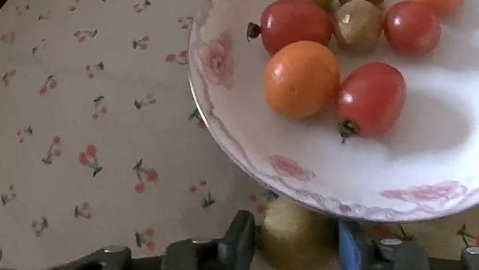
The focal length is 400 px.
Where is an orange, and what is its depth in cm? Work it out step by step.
Location: (303, 75)
Edges: (302, 41), (302, 119)
Size in the image = 119 - 41 = 78 px
Actual size ≈ 3.4 cm
Depth = focal length · actual size / size in the image = 400 · 3.4 / 78 = 17.4 cm
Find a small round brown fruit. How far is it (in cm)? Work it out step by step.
Location: (356, 19)
Edges: (334, 26), (381, 26)
Size in the image = 381 - 334 = 47 px
Actual size ≈ 2.3 cm
Depth = focal length · actual size / size in the image = 400 · 2.3 / 47 = 19.6 cm
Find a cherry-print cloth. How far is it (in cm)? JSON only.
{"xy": [68, 140], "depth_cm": 20.6}
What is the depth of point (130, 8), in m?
0.25
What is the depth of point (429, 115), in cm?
18.3
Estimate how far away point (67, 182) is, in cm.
19.5
